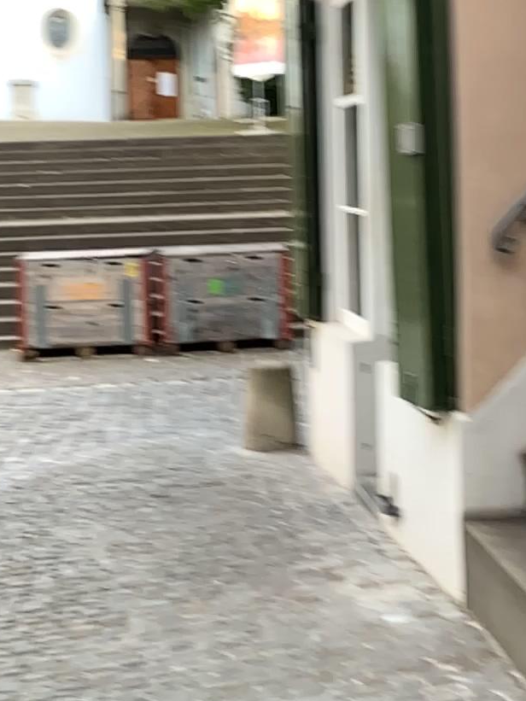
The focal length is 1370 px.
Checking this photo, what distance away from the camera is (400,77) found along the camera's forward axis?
4.30 metres

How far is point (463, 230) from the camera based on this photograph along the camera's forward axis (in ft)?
13.6

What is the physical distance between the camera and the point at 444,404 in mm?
4221

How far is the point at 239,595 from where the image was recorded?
4606mm
